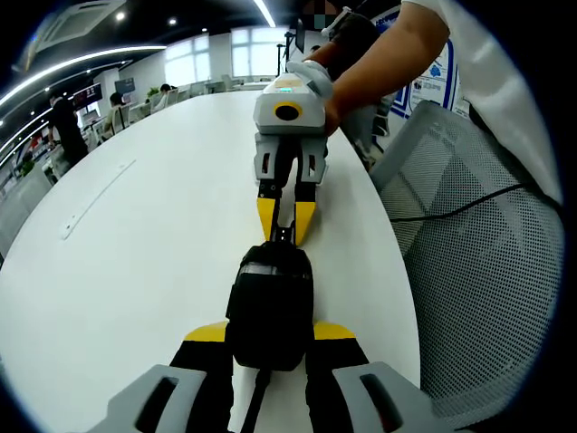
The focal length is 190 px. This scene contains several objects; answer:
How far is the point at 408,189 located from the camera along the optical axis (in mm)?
275

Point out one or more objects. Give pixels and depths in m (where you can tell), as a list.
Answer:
- case [269, 304]: 0.083 m
- grey mesh chair [488, 262]

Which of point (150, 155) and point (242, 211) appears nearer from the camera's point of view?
point (242, 211)

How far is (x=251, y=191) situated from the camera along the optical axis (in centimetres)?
28.7

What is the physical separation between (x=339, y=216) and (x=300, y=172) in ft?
0.28

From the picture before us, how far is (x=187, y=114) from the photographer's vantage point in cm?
73.6

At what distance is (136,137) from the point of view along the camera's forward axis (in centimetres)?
55.8

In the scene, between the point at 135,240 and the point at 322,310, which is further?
the point at 135,240

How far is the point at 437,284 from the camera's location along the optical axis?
0.530 feet

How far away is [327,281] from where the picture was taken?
0.610 feet

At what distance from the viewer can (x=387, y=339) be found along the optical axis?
0.454 ft

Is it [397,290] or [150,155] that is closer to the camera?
[397,290]

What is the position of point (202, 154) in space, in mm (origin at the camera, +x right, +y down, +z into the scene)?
(-191, -142, 383)

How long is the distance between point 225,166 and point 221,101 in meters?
0.89

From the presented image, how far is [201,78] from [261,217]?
5.93 m

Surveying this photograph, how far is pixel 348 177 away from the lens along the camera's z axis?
0.34 m

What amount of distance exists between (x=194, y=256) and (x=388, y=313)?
0.721 feet

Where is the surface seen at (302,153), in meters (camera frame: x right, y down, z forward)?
(0.016, -0.075, 0.218)
